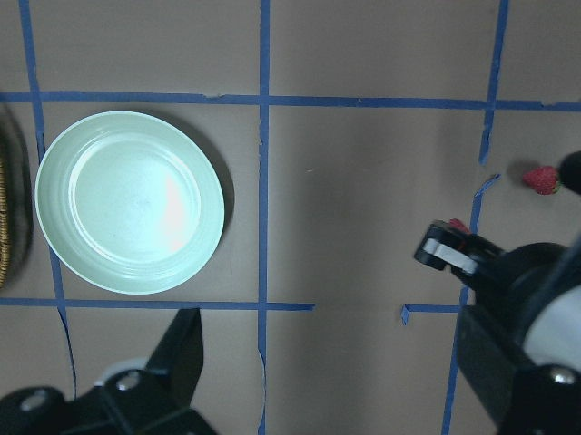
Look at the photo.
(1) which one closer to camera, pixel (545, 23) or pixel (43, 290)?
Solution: Pixel (545, 23).
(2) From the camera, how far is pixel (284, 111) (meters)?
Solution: 0.440 m.
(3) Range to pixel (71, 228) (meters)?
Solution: 0.458 m.
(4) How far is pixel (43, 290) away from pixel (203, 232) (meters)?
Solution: 0.206 m.
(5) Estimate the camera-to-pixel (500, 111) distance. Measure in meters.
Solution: 0.443 m.
